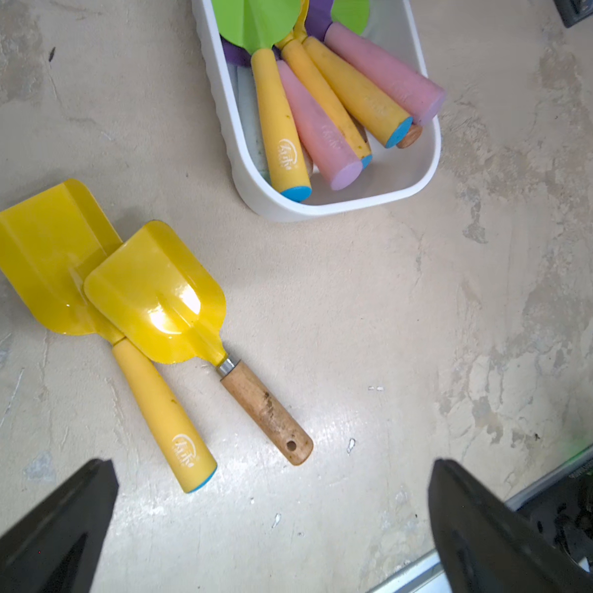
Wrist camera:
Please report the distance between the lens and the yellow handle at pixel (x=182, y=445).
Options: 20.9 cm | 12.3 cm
20.9 cm
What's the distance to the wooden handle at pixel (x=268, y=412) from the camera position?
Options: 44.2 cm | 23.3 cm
23.3 cm
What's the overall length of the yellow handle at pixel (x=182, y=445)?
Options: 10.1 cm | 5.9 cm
10.1 cm
